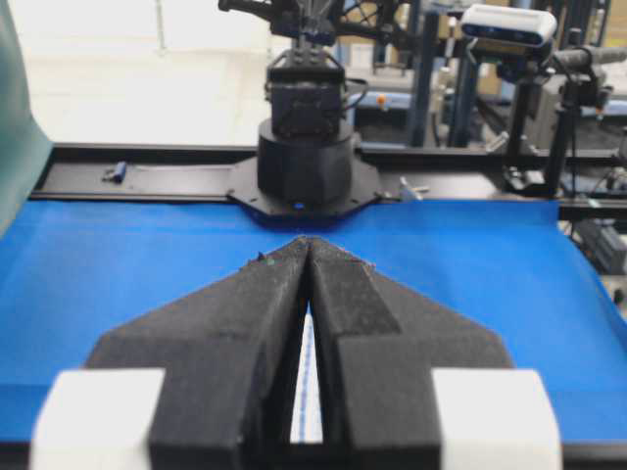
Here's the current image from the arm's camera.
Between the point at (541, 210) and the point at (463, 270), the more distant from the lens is the point at (541, 210).
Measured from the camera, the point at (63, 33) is 384 cm away.
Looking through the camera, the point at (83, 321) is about 11 cm away.
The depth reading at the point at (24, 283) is 65 cm.
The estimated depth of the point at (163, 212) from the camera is 79 cm.
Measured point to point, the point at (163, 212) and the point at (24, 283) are 20 cm apart.
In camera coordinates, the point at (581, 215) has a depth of 82 cm.
